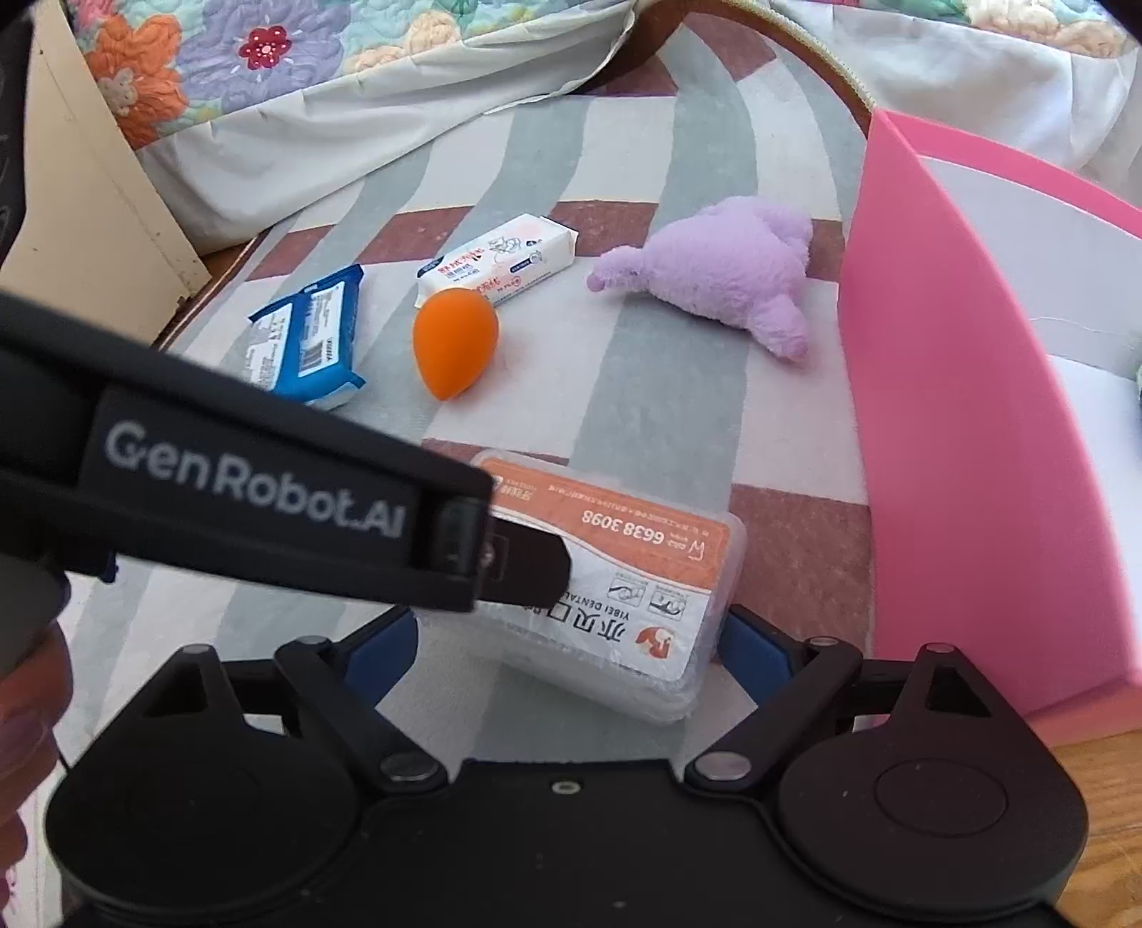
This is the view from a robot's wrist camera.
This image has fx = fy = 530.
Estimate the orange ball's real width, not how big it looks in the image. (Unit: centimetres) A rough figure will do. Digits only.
4
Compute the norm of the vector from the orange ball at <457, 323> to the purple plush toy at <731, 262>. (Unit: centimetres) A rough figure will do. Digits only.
12
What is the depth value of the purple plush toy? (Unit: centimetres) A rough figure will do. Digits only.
21
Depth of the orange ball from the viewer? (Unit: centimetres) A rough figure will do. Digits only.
22
